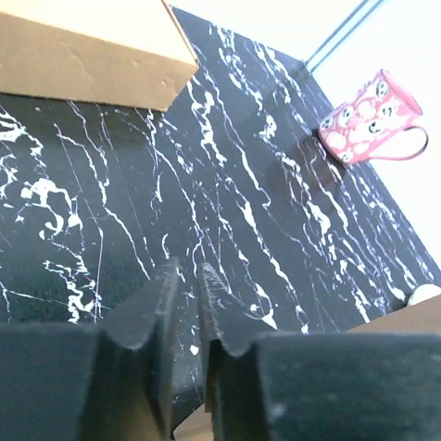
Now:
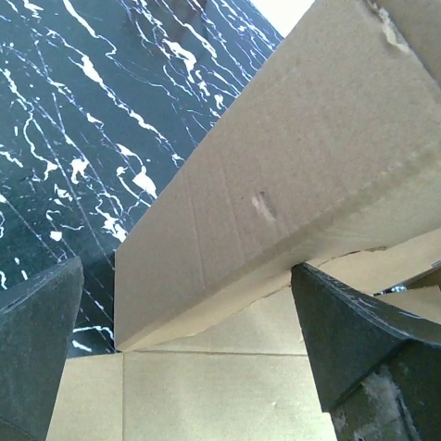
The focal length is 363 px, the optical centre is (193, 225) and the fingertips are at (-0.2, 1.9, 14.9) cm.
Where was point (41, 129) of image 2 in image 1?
[204, 254]
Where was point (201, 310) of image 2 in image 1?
out of view
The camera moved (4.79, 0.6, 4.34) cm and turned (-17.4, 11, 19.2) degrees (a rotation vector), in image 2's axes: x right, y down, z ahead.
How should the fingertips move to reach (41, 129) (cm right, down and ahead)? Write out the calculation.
Match in image 1: (204, 254)
Lens distortion: small
Without the rotation = (204, 254) rotated by (17.4, -11, -19.2) degrees = (124, 150)
Disparity in x = 124 - 41 = 83 px
Pixels from centre = 124 - 193 = -69 px
Depth = (focal length * move right - pixels from centre * move ahead) / disparity = (363 * 4.79 - (-69) * 4.34) / 83 = (1738.77 - (-299.46)) / 83 = 2038.23 / 83 = 24.6 cm
Right of the camera = (x - centre x) * depth / focal length = (41 - 193) * 24.6 / 363 = -10.3 cm
Down from the camera = (y - centre y) * depth / focal length = (129 - 225) * 24.6 / 363 = -6.5 cm
From the fingertips = (right, down, depth) - fingertips = (-10.3, -6.5, 24.6) - (-0.2, 1.9, 14.9) = (-10.1, -8.4, 9.7) cm
Would the fingertips close on that exact spot? no
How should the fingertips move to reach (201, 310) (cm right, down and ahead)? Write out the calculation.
Match in image 1: out of view, so can't triangulate
Estimated depth ≈ 16.1 cm
Right of the camera = (x - centre x) * depth / focal length = (201 - 193) * 16.1 / 363 = 0.4 cm
Down from the camera = (y - centre y) * depth / focal length = (310 - 225) * 16.1 / 363 = 3.8 cm
From the fingertips = (right, down, depth) - fingertips = (0.4, 3.8, 16.1) - (-0.2, 1.9, 14.9) = (0.6, 1.9, 1.2) cm
Would the fingertips close on that exact spot? no
